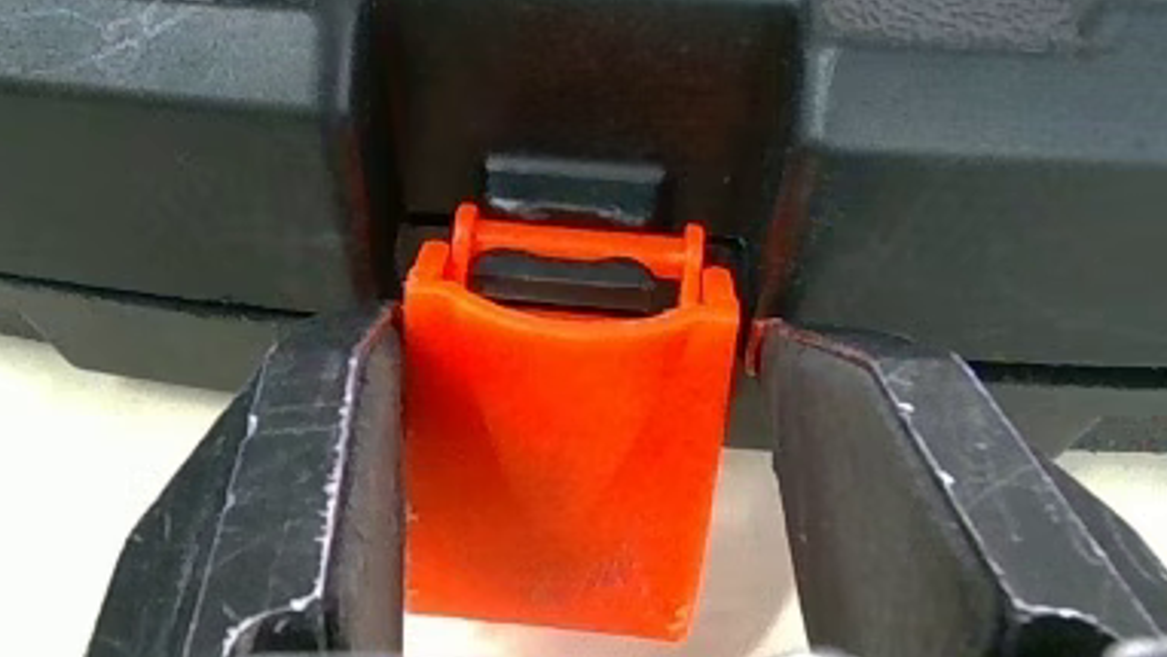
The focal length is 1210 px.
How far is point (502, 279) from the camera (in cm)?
10.8
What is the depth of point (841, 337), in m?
0.10
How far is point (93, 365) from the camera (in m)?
0.14
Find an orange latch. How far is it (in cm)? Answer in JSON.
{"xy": [566, 426], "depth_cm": 10.2}
